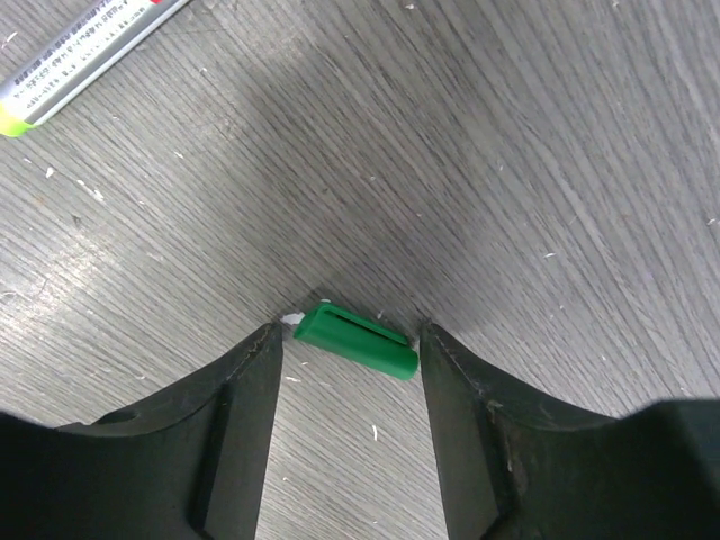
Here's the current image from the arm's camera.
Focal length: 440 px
relative to the lime-green cap at column 18, row 126, is the small green pen cap at column 331, row 329 left or right in the picture?
Right.

Judging by the image, which way, down or up, should the small green pen cap at column 331, row 329 go to reach the lime-green cap at column 18, row 126?
Up.

